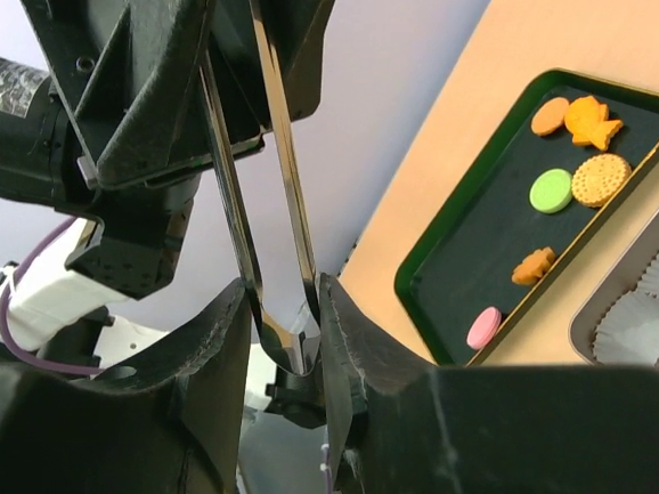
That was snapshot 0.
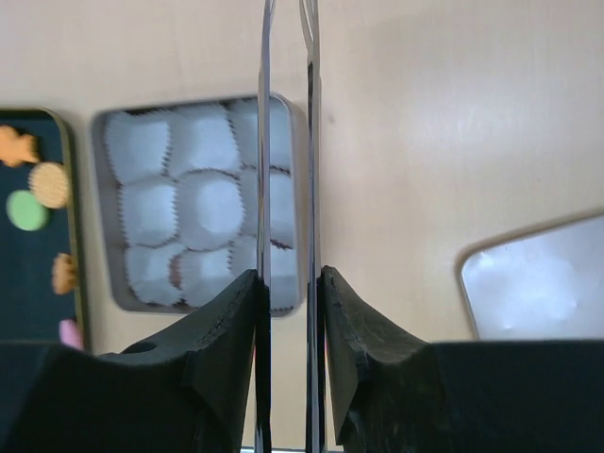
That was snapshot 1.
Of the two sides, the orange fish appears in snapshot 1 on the left.
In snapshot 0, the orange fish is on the right.
